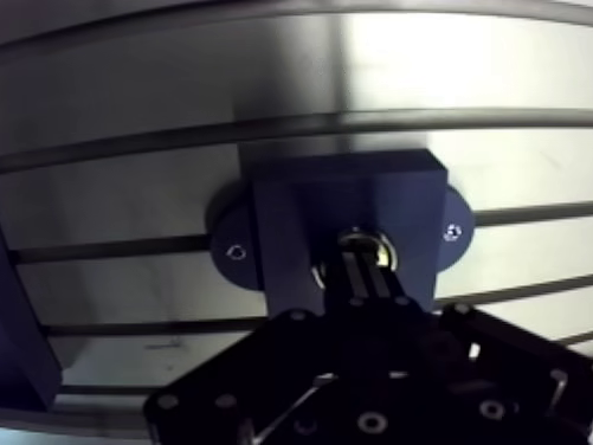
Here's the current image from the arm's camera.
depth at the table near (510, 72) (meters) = 0.17
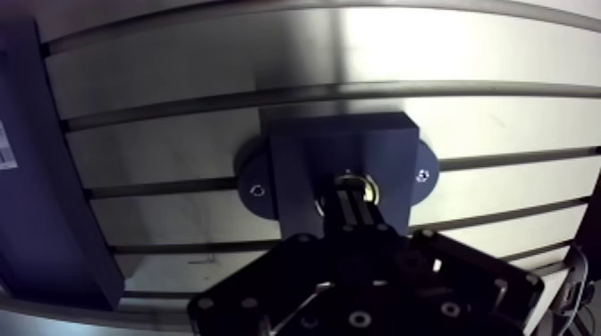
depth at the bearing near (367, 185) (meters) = 0.17
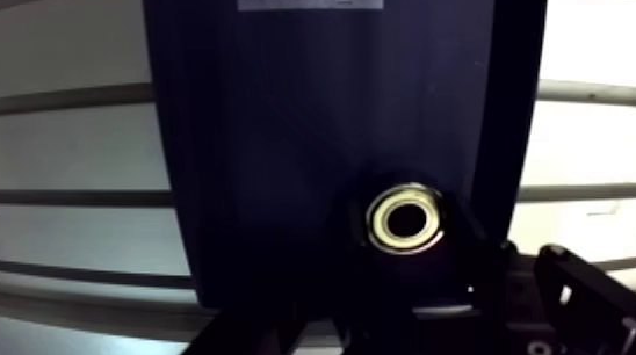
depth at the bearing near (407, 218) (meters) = 0.18
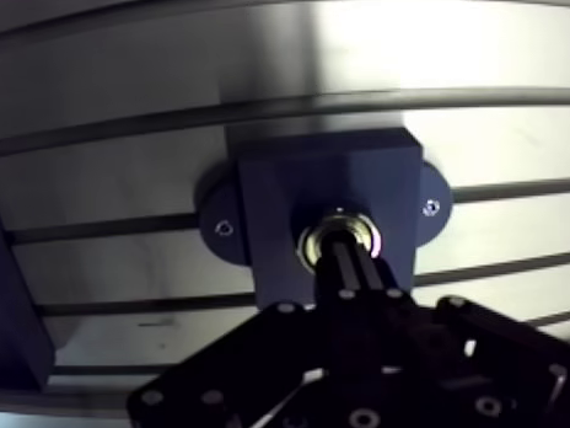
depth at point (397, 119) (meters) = 0.20
